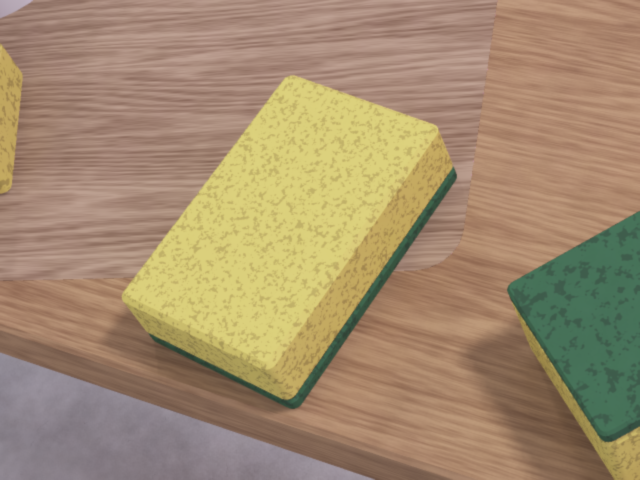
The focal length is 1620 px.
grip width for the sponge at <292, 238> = 0.076 m.
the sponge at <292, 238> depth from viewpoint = 0.573 m.
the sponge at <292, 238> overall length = 0.115 m.
